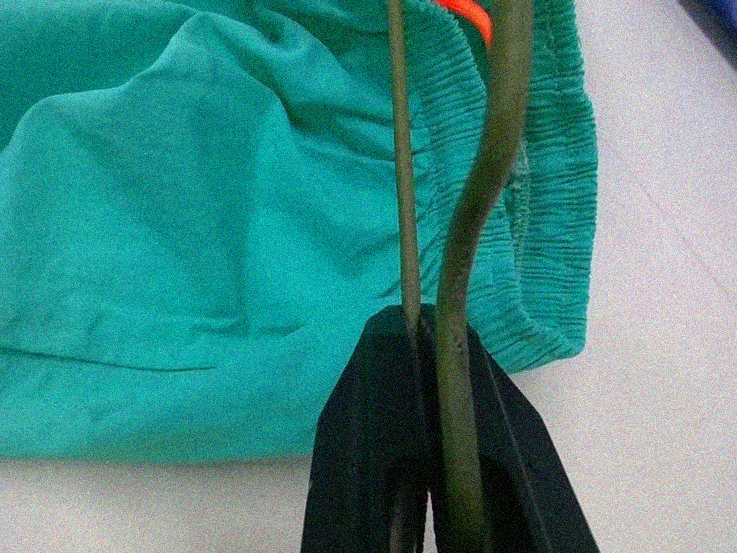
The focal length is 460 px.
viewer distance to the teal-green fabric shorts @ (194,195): 14.1 cm
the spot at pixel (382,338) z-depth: 7.3 cm
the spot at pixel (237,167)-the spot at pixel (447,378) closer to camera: the spot at pixel (447,378)
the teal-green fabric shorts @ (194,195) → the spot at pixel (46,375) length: 6.4 cm
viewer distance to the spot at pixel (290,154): 15.3 cm
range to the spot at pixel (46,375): 11.8 cm
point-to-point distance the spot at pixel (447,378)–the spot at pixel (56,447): 11.6 cm
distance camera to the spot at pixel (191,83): 13.5 cm
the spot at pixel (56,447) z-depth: 12.2 cm
